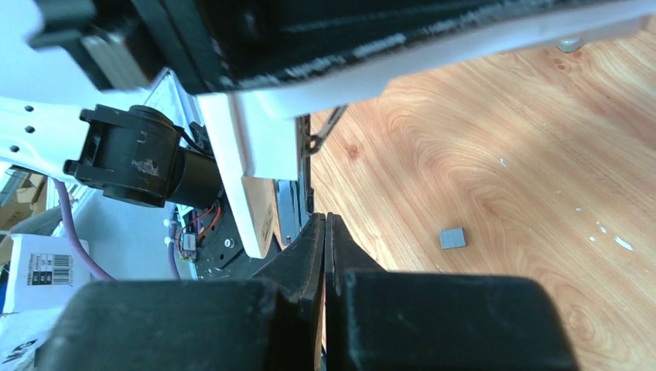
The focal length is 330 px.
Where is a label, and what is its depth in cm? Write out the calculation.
Pixel: (51, 266)
Opposite edges: (49, 254), (49, 284)
Apparent size = 284 - 254 = 30 px
Actual size ~ 4.9 cm
Depth = focal length * actual size / apparent size = 330 * 4.9 / 30 = 53.9 cm
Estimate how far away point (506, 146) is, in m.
0.231
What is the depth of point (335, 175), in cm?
31.4
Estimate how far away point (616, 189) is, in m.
0.190
